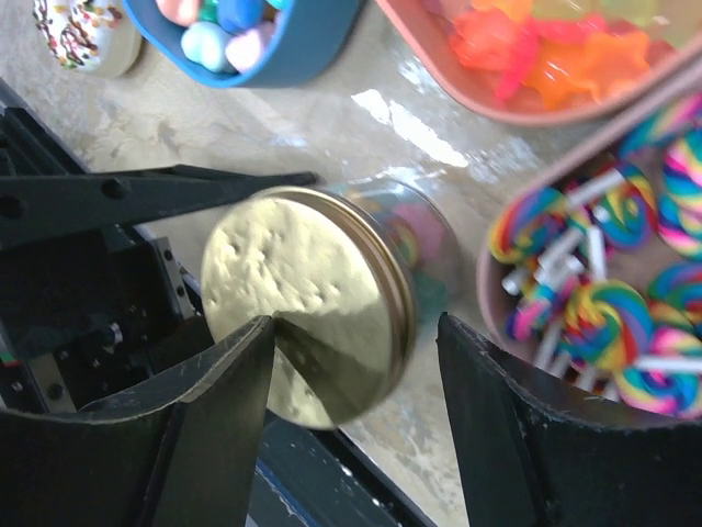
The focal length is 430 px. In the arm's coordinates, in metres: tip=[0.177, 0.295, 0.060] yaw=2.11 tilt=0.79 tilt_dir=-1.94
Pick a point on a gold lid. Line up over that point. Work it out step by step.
Gold lid: at (283, 260)
Going straight down, the gripper lands at: (355, 322)
Gap right in the picture ≈ -0.017 m
Gap up in the picture ≈ 0.023 m
Picture right, in the arm's axes = (cos(yaw), sin(yaw)) = (cos(2.11), sin(2.11)) = (-0.513, 0.858)
Picture up, in the arm's axes = (-sin(yaw), cos(yaw)) = (-0.858, -0.513)
Move = gap right × picture right + gap up × picture up = -0.017 × (-0.513, 0.858) + 0.023 × (-0.858, -0.513) = (-0.011, -0.026) m
Target = tip + move = (0.177, 0.295) + (-0.011, -0.026) = (0.166, 0.269) m
Distance to move = √((-0.011)² + (-0.026)²) = 0.028 m
Already lined up (within 0.02 m)? 0.028 ≥ 0.02, so no
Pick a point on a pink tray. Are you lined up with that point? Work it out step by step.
Pink tray: at (422, 27)
Going straight down, the gripper lands at: (355, 322)
Gap right in the picture ≈ 0.015 m
Gap up in the picture ≈ 0.092 m
Picture right, in the arm's axes = (cos(yaw), sin(yaw)) = (cos(2.11), sin(2.11)) = (-0.513, 0.858)
Picture up, in the arm's axes = (-sin(yaw), cos(yaw)) = (-0.858, -0.513)
Move = gap right × picture right + gap up × picture up = 0.015 × (-0.513, 0.858) + 0.092 × (-0.858, -0.513) = (-0.087, -0.034) m
Target = tip + move = (0.177, 0.295) + (-0.087, -0.034) = (0.090, 0.261) m
Distance to move = √((-0.087)² + (-0.034)²) = 0.093 m
Lined up (within 0.02 m)? 0.093 ≥ 0.02, so no
